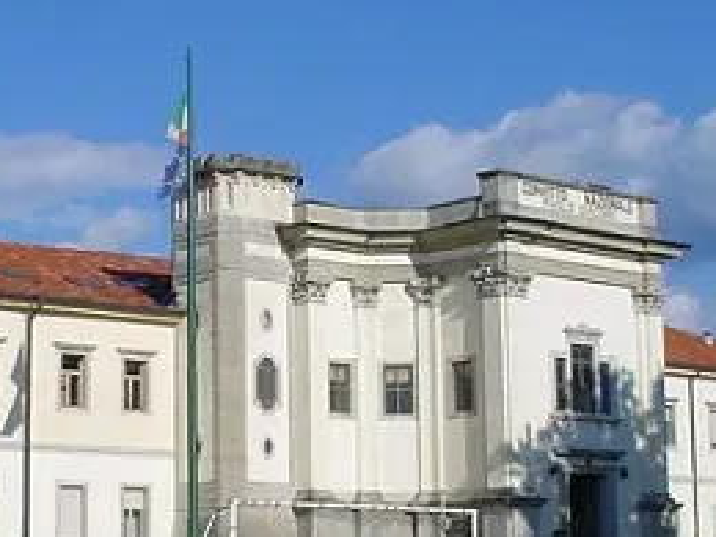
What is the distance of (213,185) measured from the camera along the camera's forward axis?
53792 mm

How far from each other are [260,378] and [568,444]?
8.75m

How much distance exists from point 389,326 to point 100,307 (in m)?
8.53

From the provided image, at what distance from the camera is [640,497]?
185ft

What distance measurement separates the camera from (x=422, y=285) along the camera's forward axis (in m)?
55.8

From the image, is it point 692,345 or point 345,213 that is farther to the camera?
point 692,345

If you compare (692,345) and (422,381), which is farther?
(692,345)

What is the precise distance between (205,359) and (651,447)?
43.7 ft

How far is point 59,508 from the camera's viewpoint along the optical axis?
51581 millimetres

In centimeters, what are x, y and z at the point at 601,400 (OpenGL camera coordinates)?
(685, -374, -5622)

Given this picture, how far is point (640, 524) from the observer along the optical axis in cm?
5617

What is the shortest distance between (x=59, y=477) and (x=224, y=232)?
8.02 m

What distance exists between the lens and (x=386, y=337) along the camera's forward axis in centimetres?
5600

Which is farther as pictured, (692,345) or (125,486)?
(692,345)

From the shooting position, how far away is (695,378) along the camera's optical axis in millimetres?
70734

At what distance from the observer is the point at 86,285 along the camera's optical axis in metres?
54.7

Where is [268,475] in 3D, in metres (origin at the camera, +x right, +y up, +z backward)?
(-2.42, -5.59, -53.18)

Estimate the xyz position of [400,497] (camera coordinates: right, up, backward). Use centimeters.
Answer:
(118, -635, -5483)

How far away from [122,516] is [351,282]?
930 centimetres

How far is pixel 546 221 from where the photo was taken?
55039 millimetres

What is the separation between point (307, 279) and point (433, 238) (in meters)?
3.89
